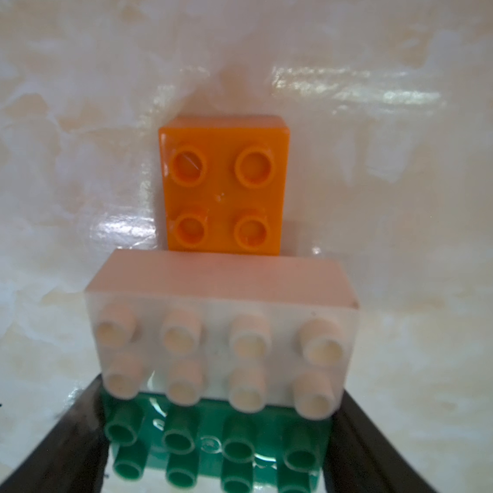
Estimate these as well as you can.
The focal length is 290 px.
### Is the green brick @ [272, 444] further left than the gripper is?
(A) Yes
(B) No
(B) No

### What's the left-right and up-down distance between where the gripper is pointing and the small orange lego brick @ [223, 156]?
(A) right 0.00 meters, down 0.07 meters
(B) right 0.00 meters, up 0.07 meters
(B) right 0.00 meters, up 0.07 meters

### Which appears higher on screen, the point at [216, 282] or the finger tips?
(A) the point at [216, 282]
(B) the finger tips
(A) the point at [216, 282]

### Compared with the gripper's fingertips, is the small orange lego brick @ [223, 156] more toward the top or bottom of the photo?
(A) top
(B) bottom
(A) top

